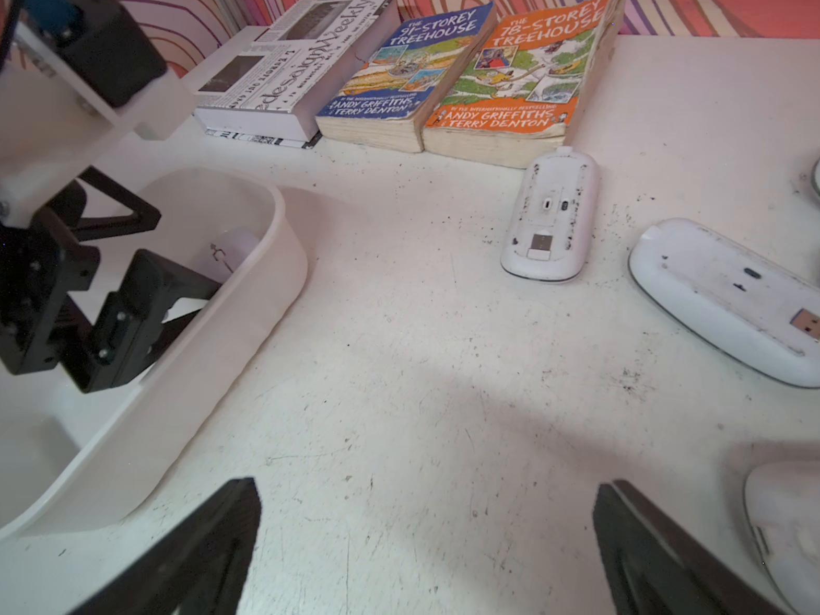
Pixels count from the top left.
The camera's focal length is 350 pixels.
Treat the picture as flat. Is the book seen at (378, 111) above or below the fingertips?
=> above
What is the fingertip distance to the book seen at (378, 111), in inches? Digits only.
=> 13.5
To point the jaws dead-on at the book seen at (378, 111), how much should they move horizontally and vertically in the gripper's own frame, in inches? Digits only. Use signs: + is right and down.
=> -2.2, -3.5
